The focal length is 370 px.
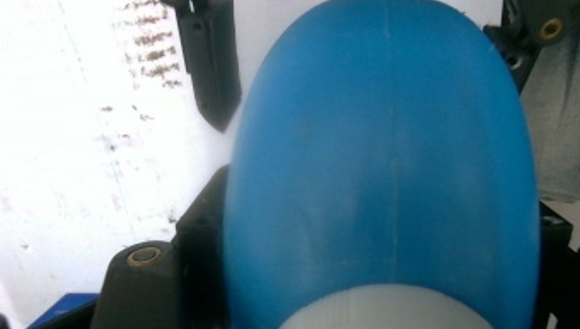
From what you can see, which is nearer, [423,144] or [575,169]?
[423,144]

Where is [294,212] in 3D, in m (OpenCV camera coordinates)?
(0.001, 0.009, 0.066)

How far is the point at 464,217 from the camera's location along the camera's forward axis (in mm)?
62

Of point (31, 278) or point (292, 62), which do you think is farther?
point (31, 278)

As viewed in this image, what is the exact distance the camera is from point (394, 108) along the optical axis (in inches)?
2.59

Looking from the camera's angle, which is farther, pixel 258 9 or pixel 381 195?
pixel 258 9

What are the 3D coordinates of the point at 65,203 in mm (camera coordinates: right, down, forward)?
(-196, 35, 339)

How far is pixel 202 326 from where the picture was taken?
0.264 feet

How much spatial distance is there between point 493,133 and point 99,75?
0.296 metres

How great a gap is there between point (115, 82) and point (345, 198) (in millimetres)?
275

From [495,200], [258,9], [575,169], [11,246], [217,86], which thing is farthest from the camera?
[11,246]

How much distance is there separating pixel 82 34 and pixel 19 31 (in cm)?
4.9

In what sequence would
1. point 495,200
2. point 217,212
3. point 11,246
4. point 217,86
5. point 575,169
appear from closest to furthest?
point 495,200
point 217,212
point 217,86
point 575,169
point 11,246

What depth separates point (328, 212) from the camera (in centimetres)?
6.5

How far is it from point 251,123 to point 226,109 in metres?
0.070

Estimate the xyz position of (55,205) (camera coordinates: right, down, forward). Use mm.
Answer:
(-206, 37, 342)

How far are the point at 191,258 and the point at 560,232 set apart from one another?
77 mm

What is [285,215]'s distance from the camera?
67 mm

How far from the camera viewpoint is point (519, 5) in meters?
0.098

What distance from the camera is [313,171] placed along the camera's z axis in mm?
67

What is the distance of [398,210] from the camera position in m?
0.063

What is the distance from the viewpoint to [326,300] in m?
0.060

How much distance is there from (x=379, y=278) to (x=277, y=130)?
0.106 ft
